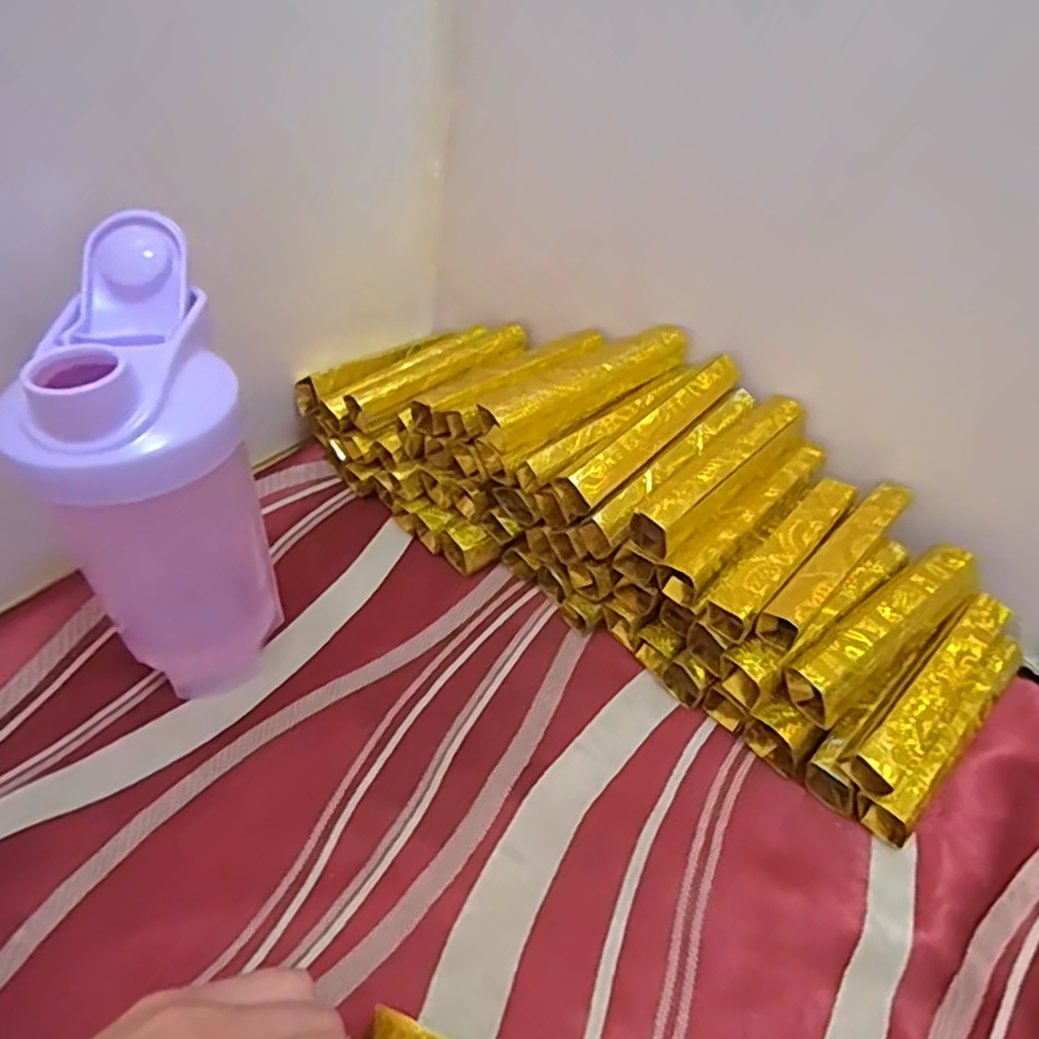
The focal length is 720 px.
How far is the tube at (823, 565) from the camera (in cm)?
35.4
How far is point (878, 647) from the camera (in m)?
0.333
